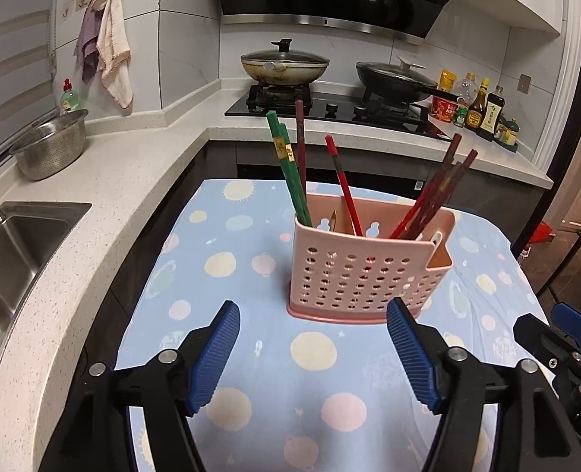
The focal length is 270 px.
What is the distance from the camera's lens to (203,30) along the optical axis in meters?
0.746

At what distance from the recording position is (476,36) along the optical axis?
2.569ft

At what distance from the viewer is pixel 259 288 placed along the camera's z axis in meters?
0.351

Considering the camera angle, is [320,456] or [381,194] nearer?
[320,456]

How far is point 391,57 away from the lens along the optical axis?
0.956 meters

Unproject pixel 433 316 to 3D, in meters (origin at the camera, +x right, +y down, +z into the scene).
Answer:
(0.199, 0.115, 0.324)

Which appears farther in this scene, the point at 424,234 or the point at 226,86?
the point at 226,86

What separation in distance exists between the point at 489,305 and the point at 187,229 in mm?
522

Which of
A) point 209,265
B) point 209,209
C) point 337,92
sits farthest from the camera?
point 337,92

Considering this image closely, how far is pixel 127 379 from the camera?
6.8cm

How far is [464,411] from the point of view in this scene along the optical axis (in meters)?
0.047

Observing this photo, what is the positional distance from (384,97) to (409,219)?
0.770 metres

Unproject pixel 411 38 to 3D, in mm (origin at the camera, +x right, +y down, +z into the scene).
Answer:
(507, -868, 830)

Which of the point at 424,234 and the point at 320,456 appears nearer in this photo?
the point at 320,456

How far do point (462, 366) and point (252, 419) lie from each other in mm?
237

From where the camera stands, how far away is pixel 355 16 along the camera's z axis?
78.6 cm

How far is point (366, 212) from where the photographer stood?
284mm

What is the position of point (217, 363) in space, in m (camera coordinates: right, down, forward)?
(-0.028, 0.048, 0.089)

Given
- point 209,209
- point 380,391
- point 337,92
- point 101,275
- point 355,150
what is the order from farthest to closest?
point 337,92
point 355,150
point 209,209
point 101,275
point 380,391

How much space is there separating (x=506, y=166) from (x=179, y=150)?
1.007 m

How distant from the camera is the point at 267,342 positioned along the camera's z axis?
0.294m

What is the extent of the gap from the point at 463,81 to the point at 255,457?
4.931 feet

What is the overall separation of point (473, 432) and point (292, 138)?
2.333 ft
